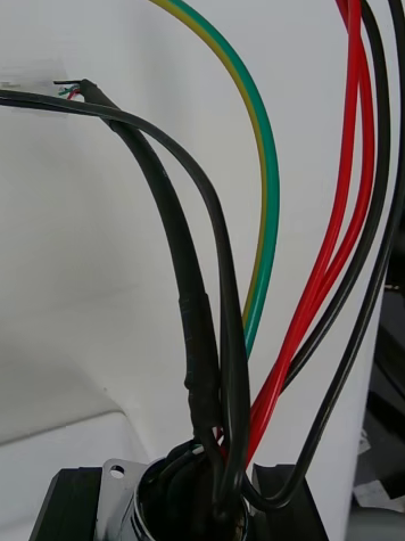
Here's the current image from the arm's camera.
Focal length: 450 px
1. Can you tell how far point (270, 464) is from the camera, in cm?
Roughly 45.0 cm from the viewpoint.
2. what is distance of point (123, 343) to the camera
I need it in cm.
Close to 31.7 cm.
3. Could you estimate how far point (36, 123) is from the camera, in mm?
Somewhere near 226 mm.
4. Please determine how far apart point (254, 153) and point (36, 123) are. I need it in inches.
approx 4.8 in
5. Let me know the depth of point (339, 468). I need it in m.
That's 0.489 m.
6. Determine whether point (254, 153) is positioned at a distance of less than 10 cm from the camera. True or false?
False.
